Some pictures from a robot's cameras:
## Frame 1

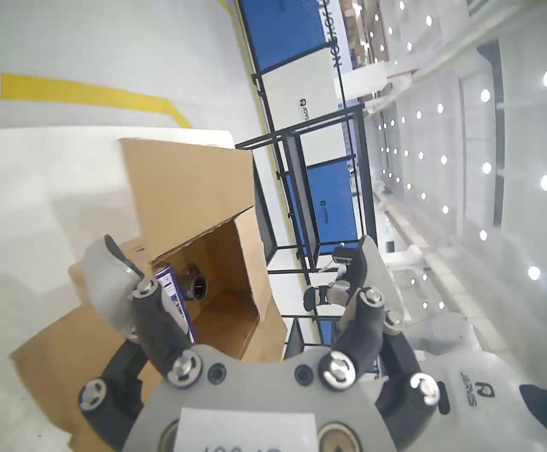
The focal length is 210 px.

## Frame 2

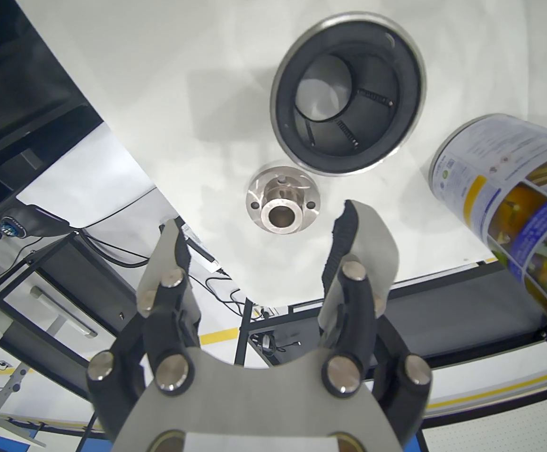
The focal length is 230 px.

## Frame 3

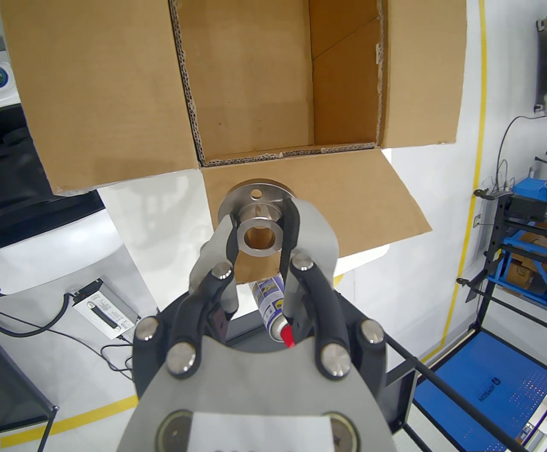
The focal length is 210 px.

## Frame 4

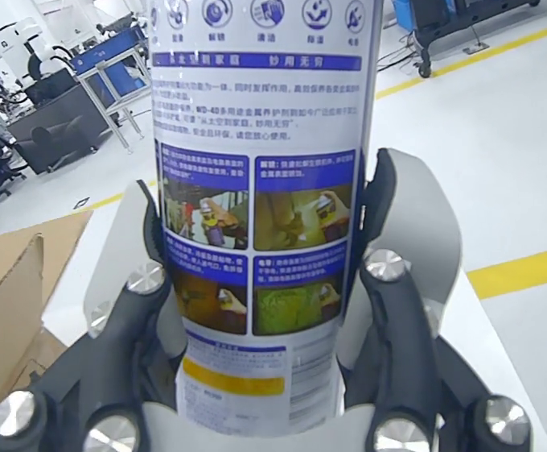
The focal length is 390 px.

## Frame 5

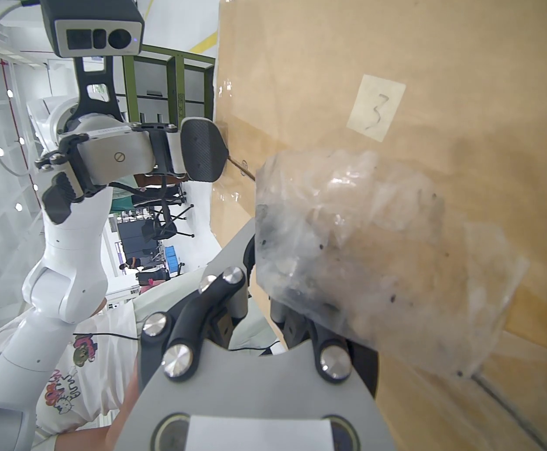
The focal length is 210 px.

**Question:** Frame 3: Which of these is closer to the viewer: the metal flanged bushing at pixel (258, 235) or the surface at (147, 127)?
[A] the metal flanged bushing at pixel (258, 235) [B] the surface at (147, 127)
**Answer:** A

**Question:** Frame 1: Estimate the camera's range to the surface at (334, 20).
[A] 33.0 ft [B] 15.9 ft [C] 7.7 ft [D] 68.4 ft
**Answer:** C

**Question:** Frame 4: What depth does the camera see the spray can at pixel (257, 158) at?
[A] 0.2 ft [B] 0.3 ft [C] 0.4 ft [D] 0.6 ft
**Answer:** B

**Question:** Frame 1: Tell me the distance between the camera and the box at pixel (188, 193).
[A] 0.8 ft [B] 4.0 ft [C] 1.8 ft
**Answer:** A

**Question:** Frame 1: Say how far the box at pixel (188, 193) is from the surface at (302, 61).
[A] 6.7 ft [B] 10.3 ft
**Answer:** B

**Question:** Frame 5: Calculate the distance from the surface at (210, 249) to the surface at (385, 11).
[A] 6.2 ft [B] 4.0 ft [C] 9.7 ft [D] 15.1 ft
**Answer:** C

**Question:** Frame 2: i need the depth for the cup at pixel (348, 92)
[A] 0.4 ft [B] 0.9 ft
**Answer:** A

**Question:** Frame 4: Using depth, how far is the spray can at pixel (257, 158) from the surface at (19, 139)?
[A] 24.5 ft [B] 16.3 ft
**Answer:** B

